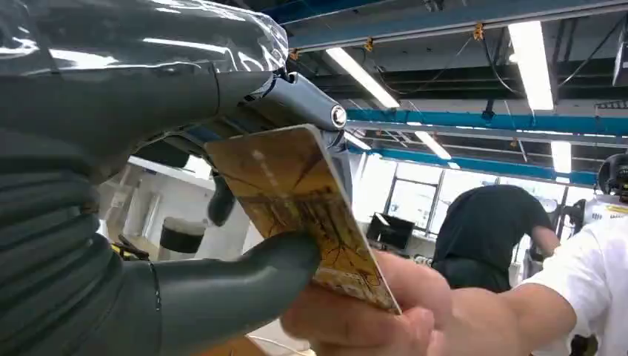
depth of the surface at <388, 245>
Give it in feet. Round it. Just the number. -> 9
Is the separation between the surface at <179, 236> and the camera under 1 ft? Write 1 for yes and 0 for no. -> 0
